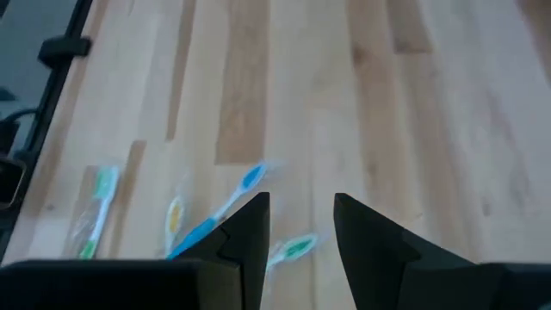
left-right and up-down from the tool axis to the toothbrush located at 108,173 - 6.4 in left, 1.9 in down
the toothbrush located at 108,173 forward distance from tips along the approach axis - 5.2 in
